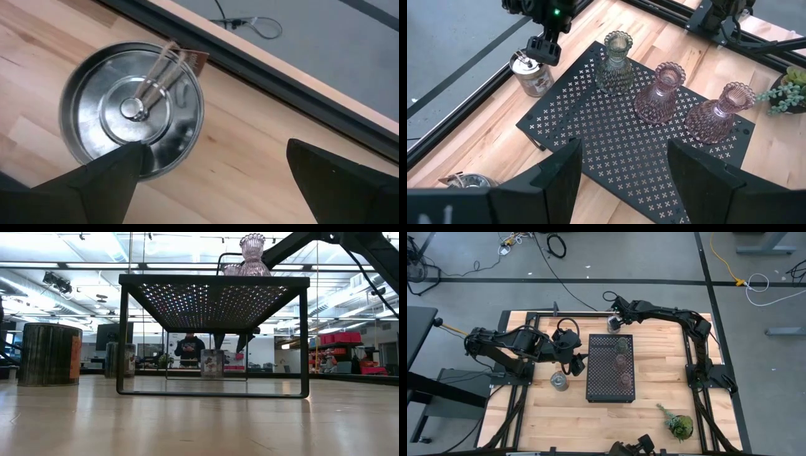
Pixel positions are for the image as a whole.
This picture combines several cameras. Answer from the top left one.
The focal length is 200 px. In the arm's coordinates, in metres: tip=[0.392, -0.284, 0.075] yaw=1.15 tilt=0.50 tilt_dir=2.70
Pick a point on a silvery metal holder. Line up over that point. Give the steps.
Silvery metal holder: at (133, 112)
Spot straight below the gripper: (207, 144)
Error right in the image ≈ -0.045 m
Error up in the image ≈ 0.018 m
Image right, in the arm's axes = (cos(yaw), sin(yaw)) = (cos(1.15), sin(1.15)) = (0.408, 0.913)
Image up, in the arm's axes = (-sin(yaw), cos(yaw)) = (-0.913, 0.408)
Move = error right · image right + error up · image up = -0.045 · (0.408, 0.913) + 0.018 · (-0.913, 0.408) = (-0.035, -0.034) m
Target = tip + move = (0.392, -0.284) + (-0.035, -0.034) = (0.357, -0.318) m
Length of the move = √((-0.035)² + (-0.034)²) = 0.049 m
Already lined up (within 0.02 m)? 0.049 ≥ 0.02, so no
